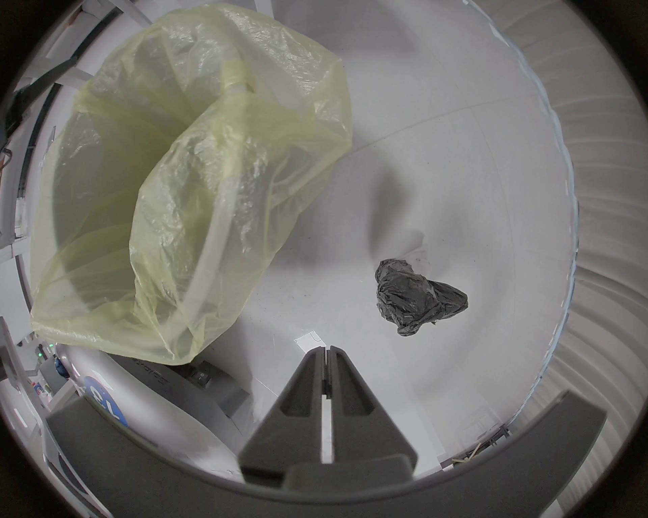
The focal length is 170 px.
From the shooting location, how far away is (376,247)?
316 millimetres

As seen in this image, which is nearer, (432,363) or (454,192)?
(454,192)

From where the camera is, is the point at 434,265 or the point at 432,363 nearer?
the point at 434,265

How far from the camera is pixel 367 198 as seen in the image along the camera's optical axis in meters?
0.294

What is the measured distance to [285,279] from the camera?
1.054 ft

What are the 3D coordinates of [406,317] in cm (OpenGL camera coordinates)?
(9.3, -6.5, -18.0)

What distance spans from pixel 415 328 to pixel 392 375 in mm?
363

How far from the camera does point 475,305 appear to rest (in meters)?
0.373

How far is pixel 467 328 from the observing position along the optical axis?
392mm

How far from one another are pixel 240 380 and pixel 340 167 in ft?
1.825

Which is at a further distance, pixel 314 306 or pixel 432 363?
pixel 432 363

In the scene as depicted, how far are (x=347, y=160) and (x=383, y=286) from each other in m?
0.217

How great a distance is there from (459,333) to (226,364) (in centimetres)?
63.5

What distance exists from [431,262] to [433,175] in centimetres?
17.6

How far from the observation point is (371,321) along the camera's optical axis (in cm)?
35.7

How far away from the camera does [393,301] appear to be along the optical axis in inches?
8.36

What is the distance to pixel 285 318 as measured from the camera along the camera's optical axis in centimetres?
34.3

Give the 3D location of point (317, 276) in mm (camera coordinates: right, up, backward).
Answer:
(-12, -30, -323)

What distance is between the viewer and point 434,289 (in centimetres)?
18.6

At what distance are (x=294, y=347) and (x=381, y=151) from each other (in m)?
0.434

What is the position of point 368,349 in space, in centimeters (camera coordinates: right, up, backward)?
(10.4, -21.0, -37.7)
